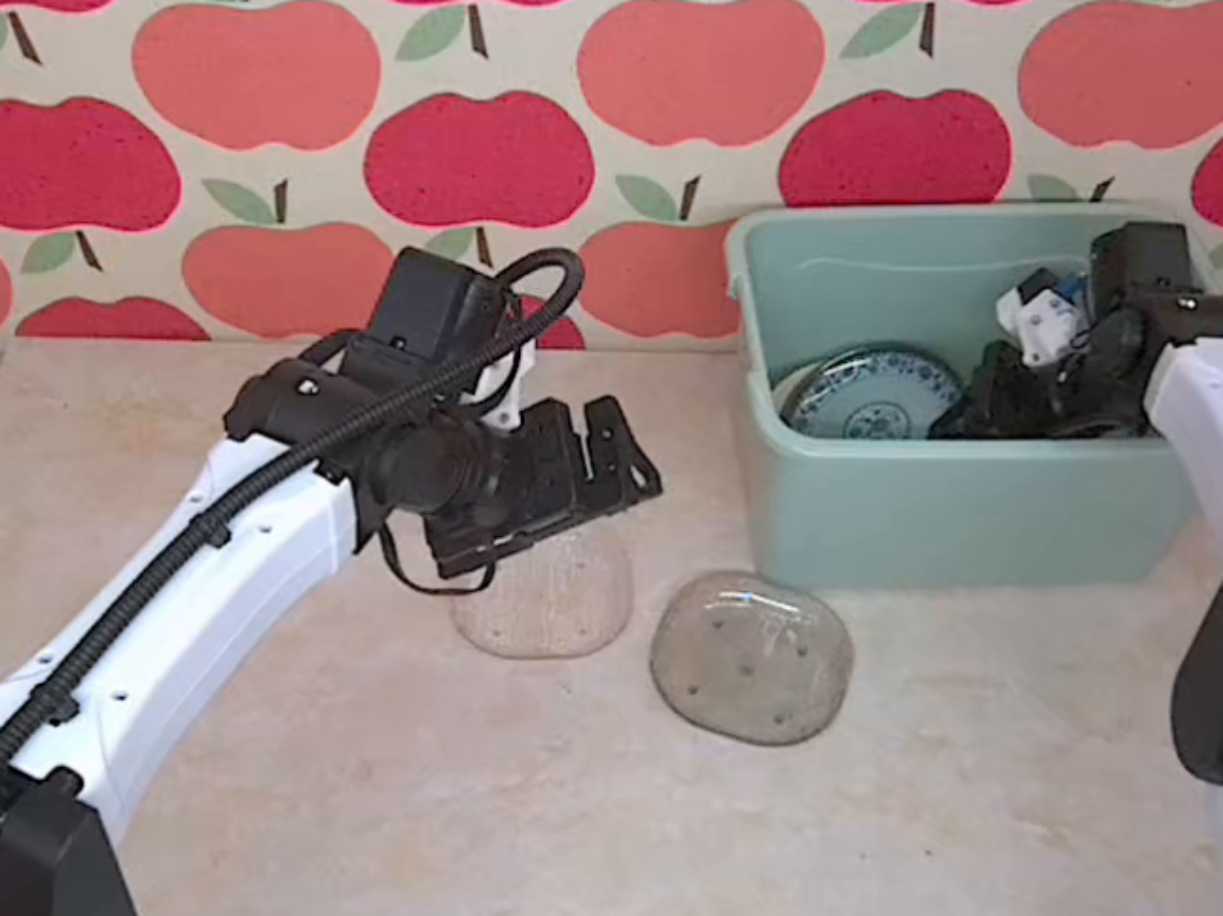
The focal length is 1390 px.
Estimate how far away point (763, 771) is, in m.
0.985
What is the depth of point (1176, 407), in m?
0.792
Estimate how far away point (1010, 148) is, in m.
1.119
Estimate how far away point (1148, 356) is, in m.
0.824
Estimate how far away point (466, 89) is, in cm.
107.9
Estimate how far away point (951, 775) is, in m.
0.980
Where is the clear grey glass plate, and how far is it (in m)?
(743, 655), 1.047 m
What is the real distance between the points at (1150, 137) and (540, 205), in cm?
49.0
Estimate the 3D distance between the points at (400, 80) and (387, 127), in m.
0.046
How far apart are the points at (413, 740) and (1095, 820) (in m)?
0.480
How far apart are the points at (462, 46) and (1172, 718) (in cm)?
67.9
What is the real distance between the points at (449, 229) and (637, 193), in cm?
16.0
